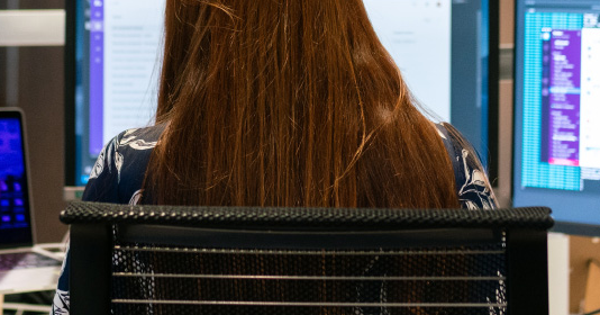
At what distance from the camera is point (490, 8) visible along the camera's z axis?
1522 mm

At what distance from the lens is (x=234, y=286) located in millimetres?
713

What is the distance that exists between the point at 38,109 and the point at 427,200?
125 inches

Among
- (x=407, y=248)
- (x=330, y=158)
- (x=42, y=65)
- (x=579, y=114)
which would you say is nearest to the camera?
(x=407, y=248)

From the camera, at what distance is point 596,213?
1394 millimetres

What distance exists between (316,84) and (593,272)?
842mm

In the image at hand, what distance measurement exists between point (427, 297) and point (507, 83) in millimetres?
1167

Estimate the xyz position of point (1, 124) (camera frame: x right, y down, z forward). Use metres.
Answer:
(-0.46, -0.05, 1.51)

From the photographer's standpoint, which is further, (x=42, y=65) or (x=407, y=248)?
(x=42, y=65)

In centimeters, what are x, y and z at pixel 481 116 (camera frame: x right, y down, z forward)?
(28, -6, 154)

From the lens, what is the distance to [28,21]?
1.78 m

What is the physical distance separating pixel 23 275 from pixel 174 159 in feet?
2.03

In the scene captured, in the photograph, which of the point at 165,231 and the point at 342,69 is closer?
the point at 165,231

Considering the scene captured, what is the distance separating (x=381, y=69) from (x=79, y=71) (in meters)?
0.74

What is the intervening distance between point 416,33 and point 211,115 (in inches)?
28.4

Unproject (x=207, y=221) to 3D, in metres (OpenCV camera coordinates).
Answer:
(-0.06, 0.04, 0.68)

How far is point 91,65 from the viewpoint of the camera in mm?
1542

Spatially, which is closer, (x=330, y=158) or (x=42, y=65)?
(x=330, y=158)

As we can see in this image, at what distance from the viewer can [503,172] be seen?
1.56 meters

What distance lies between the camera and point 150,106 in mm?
1433

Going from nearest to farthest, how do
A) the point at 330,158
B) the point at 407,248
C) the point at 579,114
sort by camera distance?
1. the point at 407,248
2. the point at 330,158
3. the point at 579,114

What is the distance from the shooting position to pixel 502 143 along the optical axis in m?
2.25

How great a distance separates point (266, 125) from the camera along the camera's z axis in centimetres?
86
